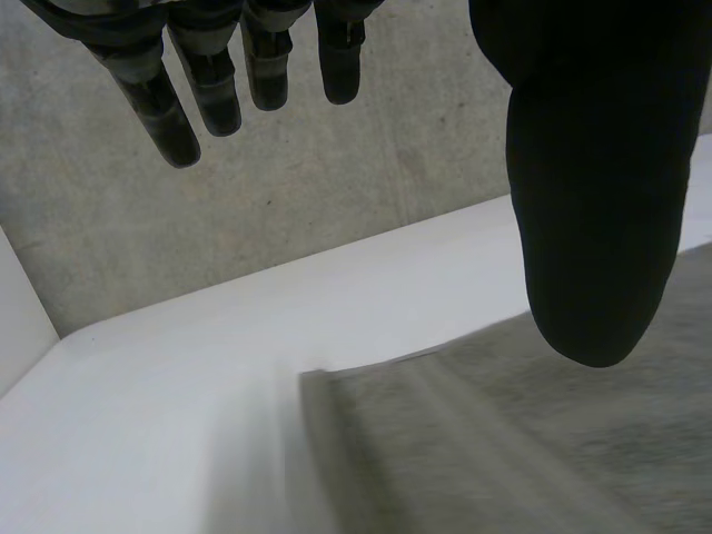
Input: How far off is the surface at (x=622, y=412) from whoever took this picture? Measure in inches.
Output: 8.9
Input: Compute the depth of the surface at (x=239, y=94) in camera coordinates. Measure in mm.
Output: 627
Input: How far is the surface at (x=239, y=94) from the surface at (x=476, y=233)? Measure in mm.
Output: 390
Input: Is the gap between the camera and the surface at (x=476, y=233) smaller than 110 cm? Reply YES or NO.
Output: YES
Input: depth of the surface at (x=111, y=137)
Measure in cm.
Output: 60.4
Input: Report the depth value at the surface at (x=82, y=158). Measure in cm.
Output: 60.2
